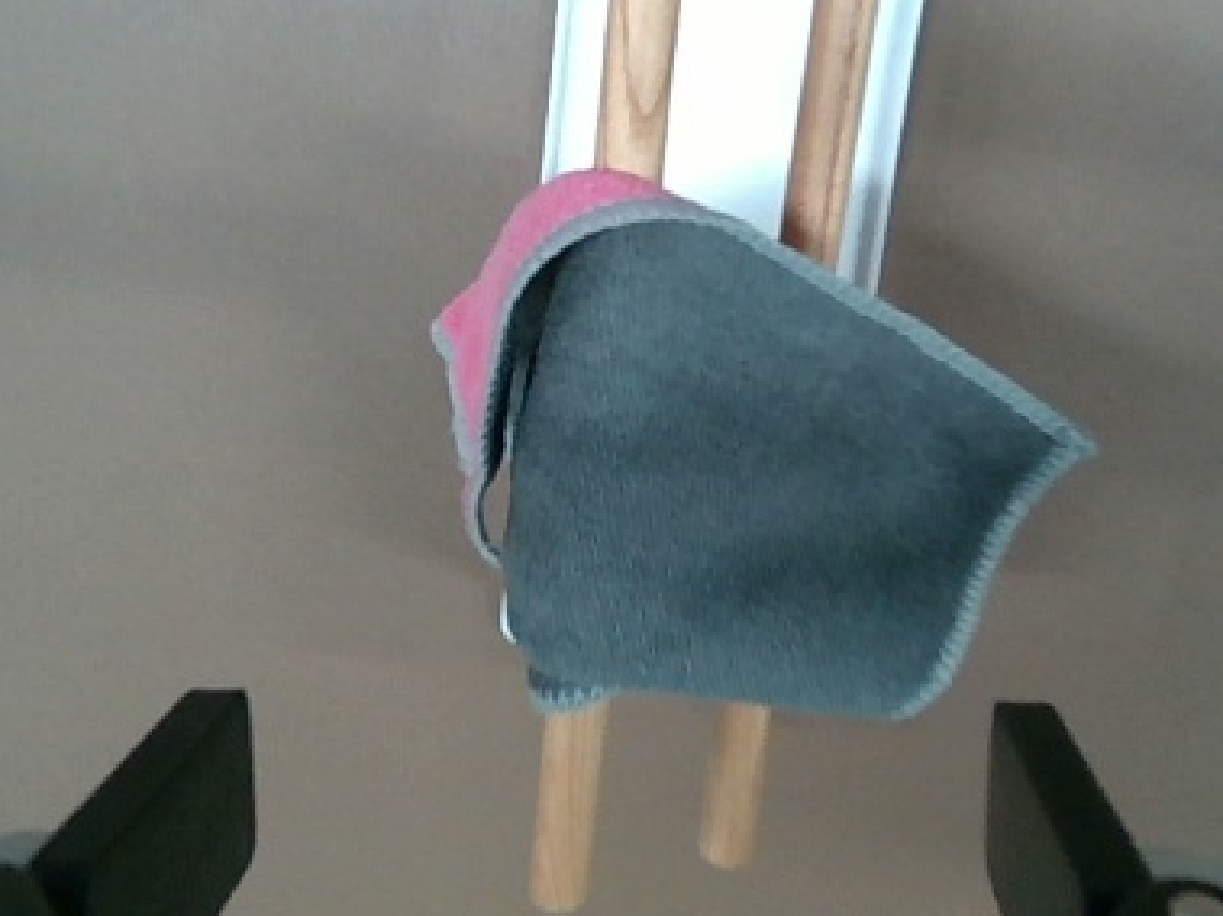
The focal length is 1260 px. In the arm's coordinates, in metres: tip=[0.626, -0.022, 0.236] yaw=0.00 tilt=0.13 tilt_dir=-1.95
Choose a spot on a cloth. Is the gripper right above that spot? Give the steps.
Cloth: pixel (776, 485)
Spot straight below the gripper: (680, 478)
Gap right in the picture: about 0.020 m
Gap up in the picture: about -0.003 m
Picture right, in the arm's axes = (cos(yaw), sin(yaw)) = (cos(0.00), sin(0.00)) = (1.000, 0.000)
Picture up, in the arm's axes = (-sin(yaw), cos(yaw)) = (0.000, 1.000)
Move = gap right * picture right + gap up * picture up = 0.020 * (1.000, 0.000) + (-0.003) * (0.000, 1.000) = (0.020, -0.003) m
Goal = tip + move = (0.626, -0.022) + (0.020, -0.003) = (0.646, -0.025) m
Length of the move = sqrt(0.020^2 + (-0.003)^2) = 0.02022 m
Lined up (within 0.02 m)? 0.02022 >= 0.02, so no
